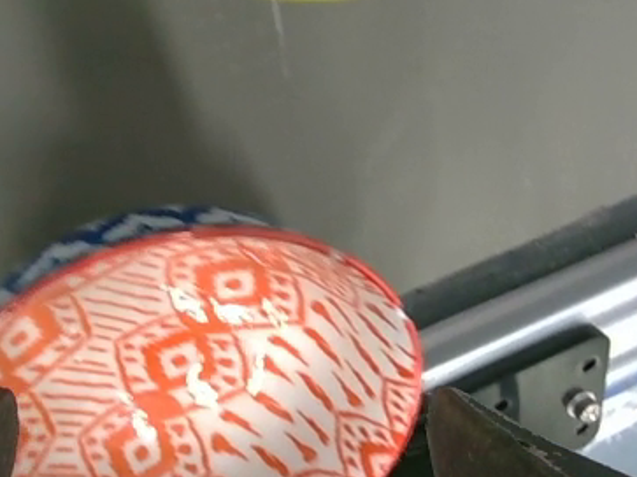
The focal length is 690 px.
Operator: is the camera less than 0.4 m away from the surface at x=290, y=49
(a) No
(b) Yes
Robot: (b)
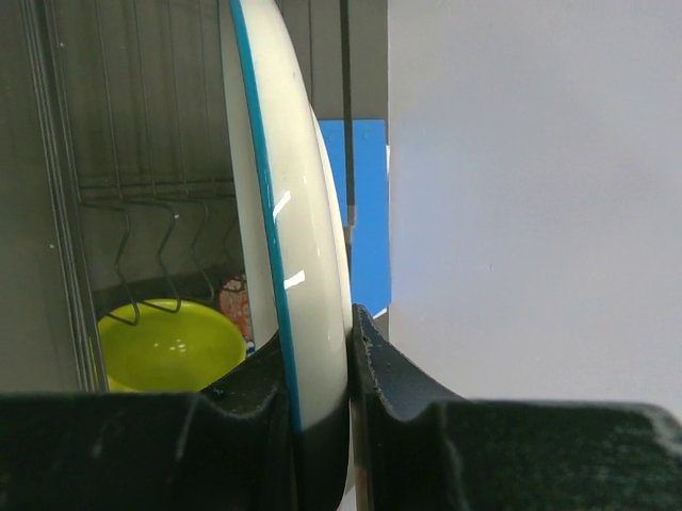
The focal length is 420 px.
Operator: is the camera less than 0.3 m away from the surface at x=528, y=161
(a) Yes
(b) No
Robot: (b)
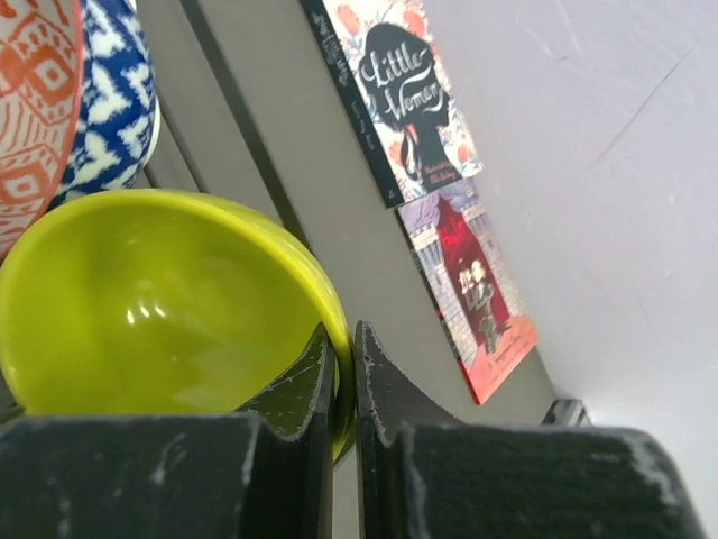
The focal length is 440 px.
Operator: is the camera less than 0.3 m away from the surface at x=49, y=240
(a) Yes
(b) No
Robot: (a)
